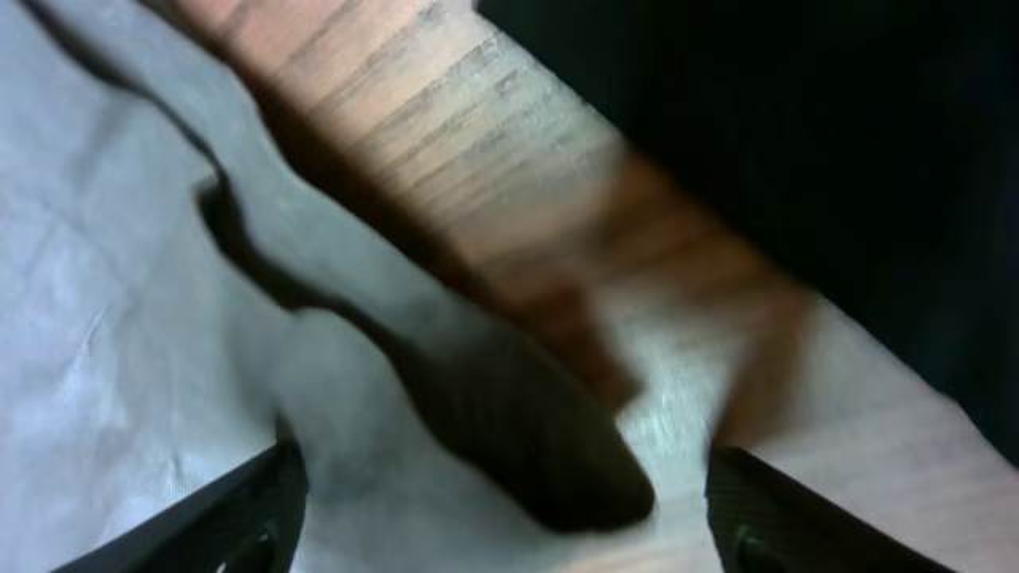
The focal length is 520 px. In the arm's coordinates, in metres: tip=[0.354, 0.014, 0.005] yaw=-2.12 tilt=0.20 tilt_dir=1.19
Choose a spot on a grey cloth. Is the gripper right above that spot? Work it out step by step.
Grey cloth: at (156, 355)
Going straight down, the gripper lands at: (512, 440)
Offset right in the picture ≈ -0.081 m
Offset up in the picture ≈ 0.008 m
Picture right, in the arm's axes = (cos(yaw), sin(yaw)) = (cos(-2.12), sin(-2.12)) = (-0.522, -0.853)
Picture up, in the arm's axes = (-sin(yaw), cos(yaw)) = (0.853, -0.522)
Move = offset right × picture right + offset up × picture up = -0.081 × (-0.522, -0.853) + 0.008 × (0.853, -0.522) = (0.049, 0.065) m
New position = tip + move = (0.354, 0.014) + (0.049, 0.065) = (0.403, 0.079) m
Distance to move = √(0.049² + 0.065²) = 0.081 m
Lined up (within 0.02 m)? 0.081 ≥ 0.02, so no
